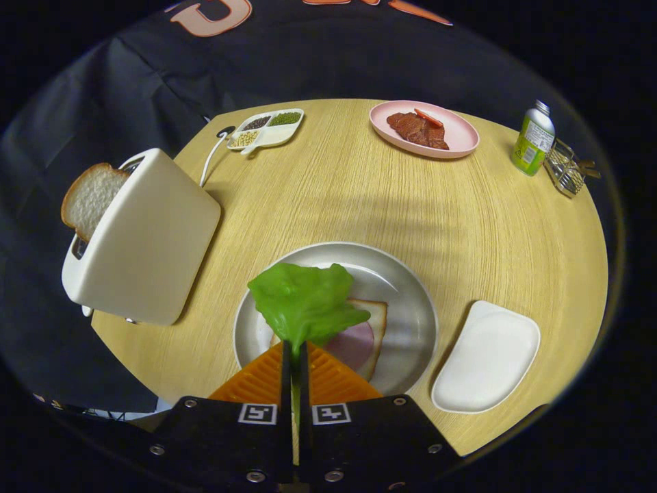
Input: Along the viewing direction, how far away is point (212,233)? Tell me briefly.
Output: 29.4 cm, roughly.
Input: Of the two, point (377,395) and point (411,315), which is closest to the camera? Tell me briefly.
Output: Point (377,395) sits closer.
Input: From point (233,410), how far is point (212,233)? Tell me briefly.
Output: That's roughly 29.0 cm.
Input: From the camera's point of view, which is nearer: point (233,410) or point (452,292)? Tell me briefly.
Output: Point (233,410) is nearer.
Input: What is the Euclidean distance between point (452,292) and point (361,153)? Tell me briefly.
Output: About 27.5 cm, straight-line.
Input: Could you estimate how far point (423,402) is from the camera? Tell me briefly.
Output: It's 16.6 cm away.
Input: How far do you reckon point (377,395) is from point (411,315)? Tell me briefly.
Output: It's about 14.3 cm.
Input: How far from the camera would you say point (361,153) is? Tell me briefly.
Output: 34.4 cm.
